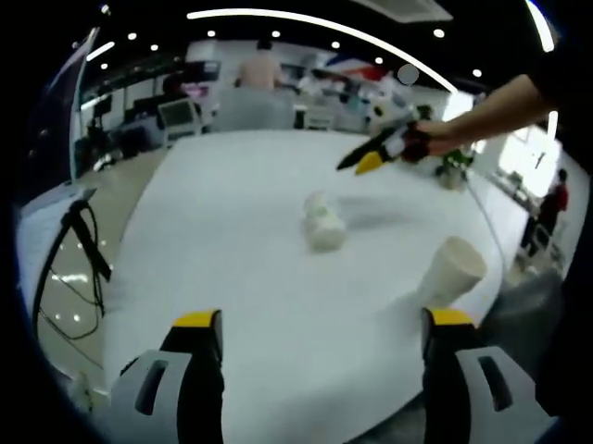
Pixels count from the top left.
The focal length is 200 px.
The estimated depth of the paper cup seen at [456, 270] from the camera is 177 mm.
Of the white table seen at [232, 240] and the potted plant seen at [452, 166], the one with the larger depth is the potted plant.
The real-world distance between the white table seen at [232, 240] and the paper cup seen at [456, 270] is approximately 326 mm.
The picture puts the point at [166, 125] at a depth of 1443 mm.
